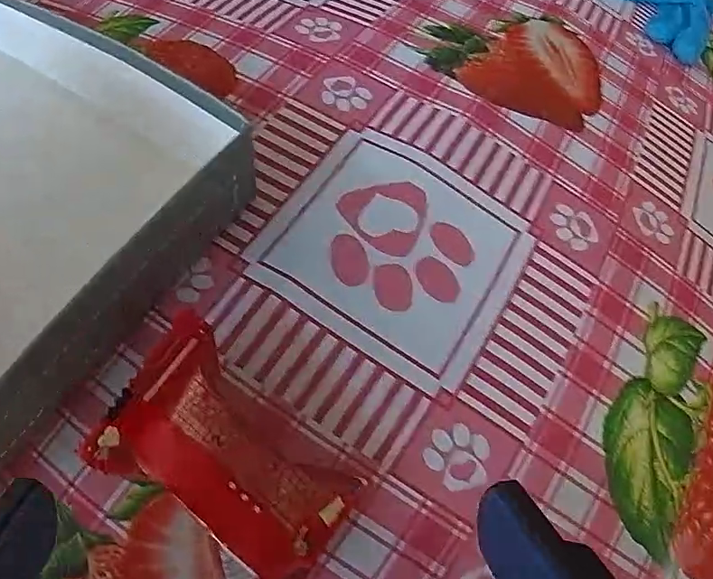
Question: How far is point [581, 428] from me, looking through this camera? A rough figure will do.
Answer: 154 mm

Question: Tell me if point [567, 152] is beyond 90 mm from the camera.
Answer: yes

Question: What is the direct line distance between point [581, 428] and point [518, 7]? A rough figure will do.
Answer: 202 mm

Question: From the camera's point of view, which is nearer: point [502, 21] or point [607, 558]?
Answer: point [607, 558]

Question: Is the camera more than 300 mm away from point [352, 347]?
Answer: no

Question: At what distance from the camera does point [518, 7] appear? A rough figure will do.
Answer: 245 mm

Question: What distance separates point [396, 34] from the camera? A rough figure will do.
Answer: 221 mm

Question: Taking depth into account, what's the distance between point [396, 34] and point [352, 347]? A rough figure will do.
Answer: 142 mm

